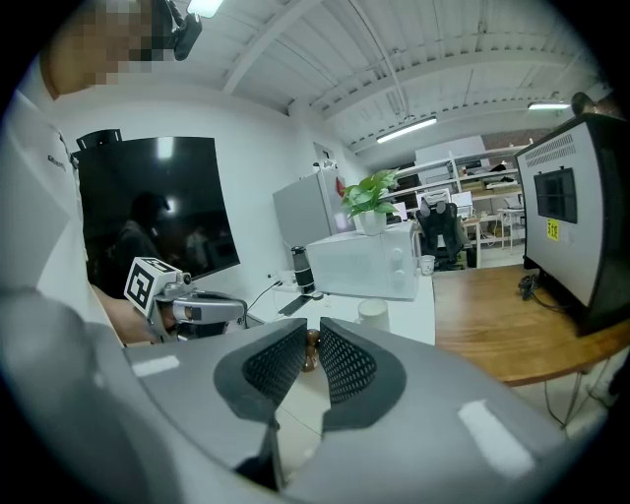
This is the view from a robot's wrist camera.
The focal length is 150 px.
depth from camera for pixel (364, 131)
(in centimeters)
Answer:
Its depth is about 273.2 centimeters.
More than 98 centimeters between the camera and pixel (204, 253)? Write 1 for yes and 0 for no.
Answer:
0
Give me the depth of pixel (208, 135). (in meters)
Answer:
The camera is 0.877 meters from pixel (208, 135).
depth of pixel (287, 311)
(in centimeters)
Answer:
It's roughly 63.0 centimeters from the lens.
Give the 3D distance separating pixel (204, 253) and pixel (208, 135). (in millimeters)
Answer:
The distance is about 1055 millimeters.
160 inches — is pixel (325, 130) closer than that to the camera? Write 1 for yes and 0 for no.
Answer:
1
